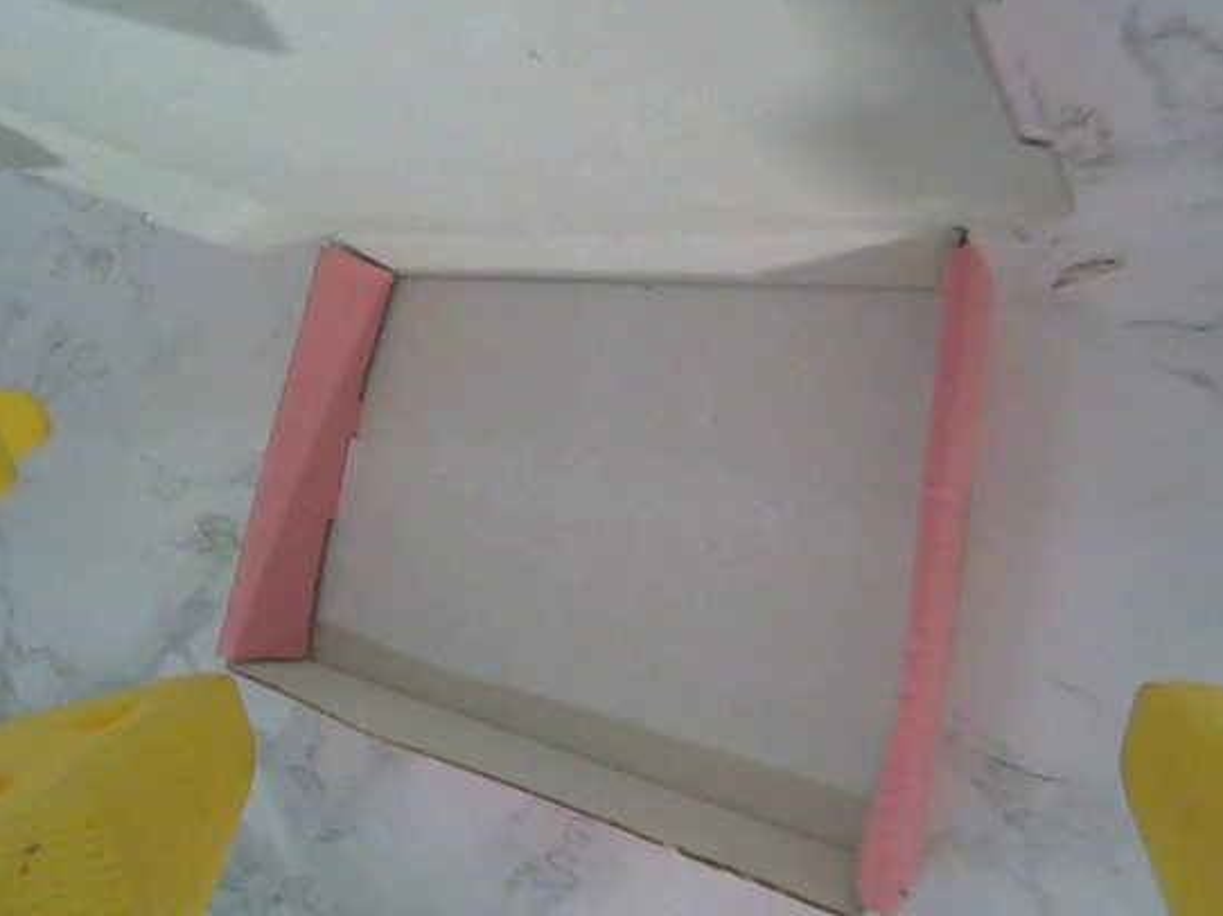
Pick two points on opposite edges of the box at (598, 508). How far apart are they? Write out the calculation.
Real span ~ 13.5 cm
Opposite edges: (531, 790), (652, 286)
Span in pixels = sqrt((652 - 531)**2 + (790 - 286)**2) = 518 px
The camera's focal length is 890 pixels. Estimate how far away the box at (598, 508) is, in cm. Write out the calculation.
Depth = focal length * real span / span in pixels = 890 * 13.5 / 518 = 23.2 cm
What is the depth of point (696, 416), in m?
0.233
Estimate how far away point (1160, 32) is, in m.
0.199
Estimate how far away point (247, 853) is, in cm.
27.1
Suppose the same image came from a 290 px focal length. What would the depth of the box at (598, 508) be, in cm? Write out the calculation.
Depth = focal length * real span / span in pixels = 290 * 13.5 / 518 = 7.6 cm
